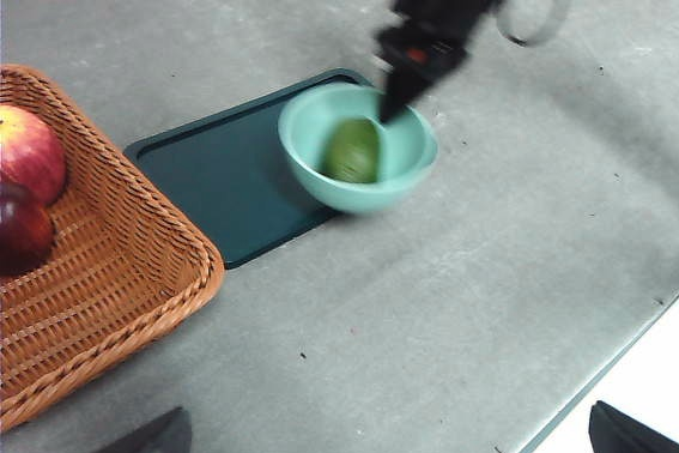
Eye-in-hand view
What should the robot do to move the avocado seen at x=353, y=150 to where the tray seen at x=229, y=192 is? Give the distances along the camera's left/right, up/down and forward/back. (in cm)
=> left 11.2 centimetres, then down 3.5 centimetres, then forward 1.0 centimetres
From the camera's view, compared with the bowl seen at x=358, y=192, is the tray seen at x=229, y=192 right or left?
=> left
